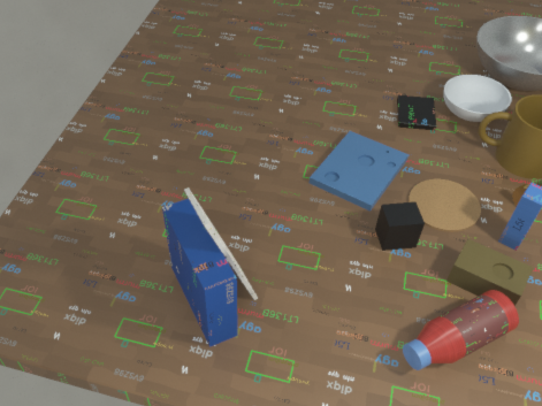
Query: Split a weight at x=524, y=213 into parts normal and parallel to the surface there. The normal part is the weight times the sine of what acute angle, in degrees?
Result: 0 deg
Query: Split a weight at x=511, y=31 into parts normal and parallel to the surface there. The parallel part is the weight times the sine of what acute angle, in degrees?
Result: 63 deg
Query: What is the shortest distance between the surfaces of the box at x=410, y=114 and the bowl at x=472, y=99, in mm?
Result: 17 millimetres
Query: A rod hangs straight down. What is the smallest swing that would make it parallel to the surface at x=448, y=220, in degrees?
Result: 90 deg
